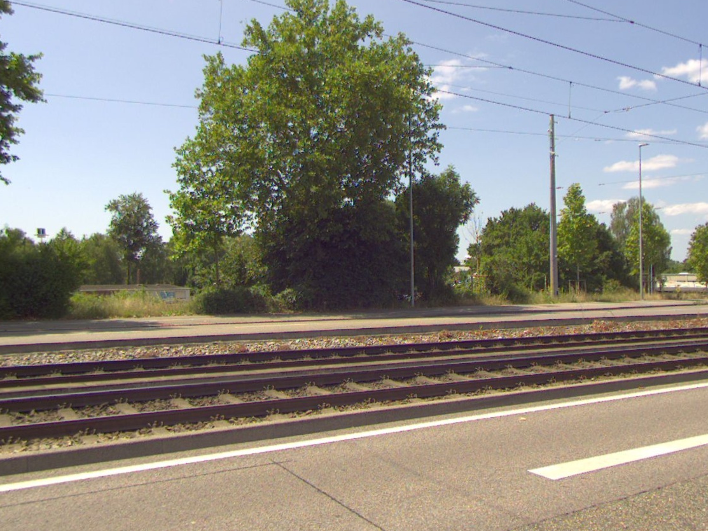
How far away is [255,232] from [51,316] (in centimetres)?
1321

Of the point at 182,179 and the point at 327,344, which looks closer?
the point at 327,344

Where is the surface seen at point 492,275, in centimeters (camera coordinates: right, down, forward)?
(847, 59, 3920)

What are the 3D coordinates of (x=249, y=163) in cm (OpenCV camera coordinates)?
(-485, -456, 2881)

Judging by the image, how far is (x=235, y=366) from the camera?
9.86 metres

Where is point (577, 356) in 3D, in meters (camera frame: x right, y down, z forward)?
(4.29, 1.68, 12.30)

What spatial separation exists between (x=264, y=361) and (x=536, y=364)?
4.76 meters

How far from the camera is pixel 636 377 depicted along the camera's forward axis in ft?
28.1

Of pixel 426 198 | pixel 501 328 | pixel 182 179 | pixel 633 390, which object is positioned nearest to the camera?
pixel 633 390

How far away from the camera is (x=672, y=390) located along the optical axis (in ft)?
26.1

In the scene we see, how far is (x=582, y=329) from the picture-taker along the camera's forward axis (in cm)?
1736

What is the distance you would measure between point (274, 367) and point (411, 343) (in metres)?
5.24

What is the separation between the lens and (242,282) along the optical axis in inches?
1376

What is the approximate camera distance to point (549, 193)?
4368 cm

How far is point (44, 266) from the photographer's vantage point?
23.1 m

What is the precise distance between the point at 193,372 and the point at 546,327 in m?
12.2

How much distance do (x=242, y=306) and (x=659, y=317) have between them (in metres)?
16.3

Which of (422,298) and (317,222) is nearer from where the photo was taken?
(317,222)

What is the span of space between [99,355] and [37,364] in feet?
4.50

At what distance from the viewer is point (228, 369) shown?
9219mm

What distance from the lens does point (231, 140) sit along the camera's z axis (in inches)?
1124

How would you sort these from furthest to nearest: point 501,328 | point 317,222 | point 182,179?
point 317,222, point 182,179, point 501,328
